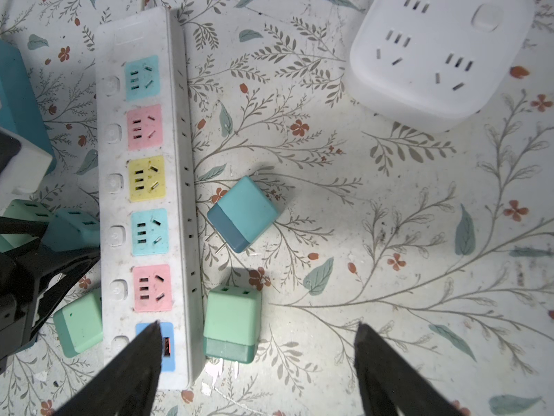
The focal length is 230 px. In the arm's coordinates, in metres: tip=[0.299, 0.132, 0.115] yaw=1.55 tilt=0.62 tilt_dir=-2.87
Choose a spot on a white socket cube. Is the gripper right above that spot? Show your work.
White socket cube: pixel (438, 61)
Going straight down, the gripper lands at: (281, 283)
Error right in the picture ≈ 0.113 m
Error up in the picture ≈ 0.146 m
Picture right, in the arm's axes = (cos(yaw), sin(yaw)) = (cos(1.55), sin(1.55)) = (0.021, 1.000)
Picture up, in the arm's axes = (-sin(yaw), cos(yaw)) = (-1.000, 0.021)
Move = error right × picture right + error up × picture up = 0.113 × (0.021, 1.000) + 0.146 × (-1.000, 0.021) = (-0.144, 0.116) m
Goal = tip + move = (0.299, 0.132) + (-0.144, 0.116) = (0.155, 0.248) m
Distance to move = √((-0.144)² + 0.116²) = 0.185 m
Lined up (within 0.02 m)? 0.185 ≥ 0.02, so no
